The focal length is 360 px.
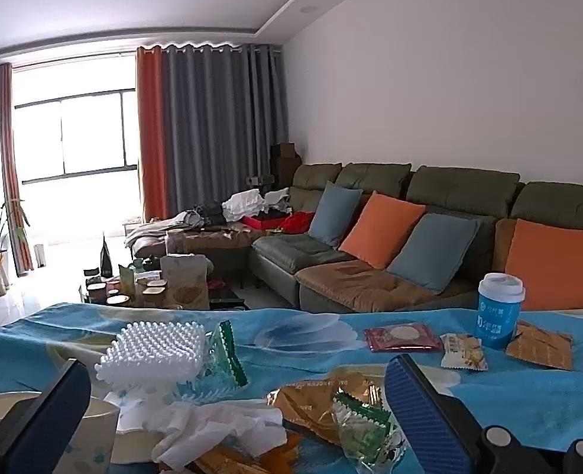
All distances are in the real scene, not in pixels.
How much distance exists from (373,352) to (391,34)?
265.1 cm

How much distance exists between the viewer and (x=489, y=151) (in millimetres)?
1738

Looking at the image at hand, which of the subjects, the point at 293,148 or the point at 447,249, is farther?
the point at 293,148

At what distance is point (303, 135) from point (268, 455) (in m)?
3.81

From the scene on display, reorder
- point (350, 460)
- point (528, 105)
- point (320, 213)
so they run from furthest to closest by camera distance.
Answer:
point (320, 213) > point (528, 105) > point (350, 460)

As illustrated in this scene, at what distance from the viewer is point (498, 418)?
243 mm

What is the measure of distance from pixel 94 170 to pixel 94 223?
63.4 cm

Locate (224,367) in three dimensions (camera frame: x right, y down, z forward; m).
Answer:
(-0.061, 0.123, 0.322)

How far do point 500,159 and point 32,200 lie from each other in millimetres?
4456

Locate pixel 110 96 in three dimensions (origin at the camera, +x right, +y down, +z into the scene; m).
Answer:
(-2.036, -1.685, 3.611)

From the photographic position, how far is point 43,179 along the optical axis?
3.43m

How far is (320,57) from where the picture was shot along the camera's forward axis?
3.30 m

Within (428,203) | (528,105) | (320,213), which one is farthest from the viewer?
(320,213)

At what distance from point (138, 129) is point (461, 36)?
3.19 metres

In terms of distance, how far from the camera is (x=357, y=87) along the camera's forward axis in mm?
2838

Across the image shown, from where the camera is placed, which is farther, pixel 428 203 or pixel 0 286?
pixel 0 286

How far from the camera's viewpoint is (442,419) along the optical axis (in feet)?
0.24

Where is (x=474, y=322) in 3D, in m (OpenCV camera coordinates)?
(0.239, 0.104, 0.416)

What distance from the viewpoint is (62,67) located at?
324.8cm

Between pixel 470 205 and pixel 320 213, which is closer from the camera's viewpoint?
pixel 470 205

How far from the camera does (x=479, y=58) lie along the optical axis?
169.6 cm

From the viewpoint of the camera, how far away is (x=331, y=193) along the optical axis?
250.6 cm

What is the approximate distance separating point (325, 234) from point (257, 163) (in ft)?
6.59
